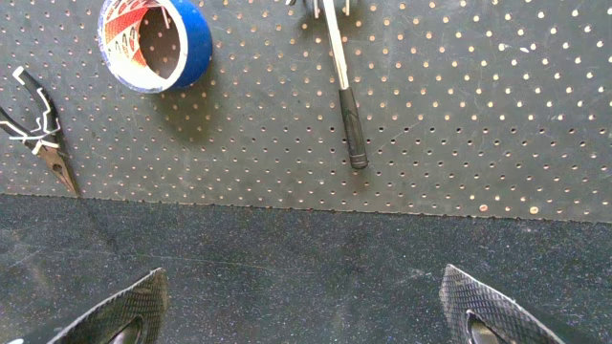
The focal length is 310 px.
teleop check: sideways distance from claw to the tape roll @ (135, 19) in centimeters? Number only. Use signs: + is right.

-17.2

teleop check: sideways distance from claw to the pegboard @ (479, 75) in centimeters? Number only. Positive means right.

+15.6

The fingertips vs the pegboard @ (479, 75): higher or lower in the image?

lower

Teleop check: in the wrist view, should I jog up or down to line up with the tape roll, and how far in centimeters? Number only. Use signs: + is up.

+6.4

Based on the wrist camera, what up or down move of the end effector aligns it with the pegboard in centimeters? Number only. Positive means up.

+1.9

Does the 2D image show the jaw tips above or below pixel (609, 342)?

above

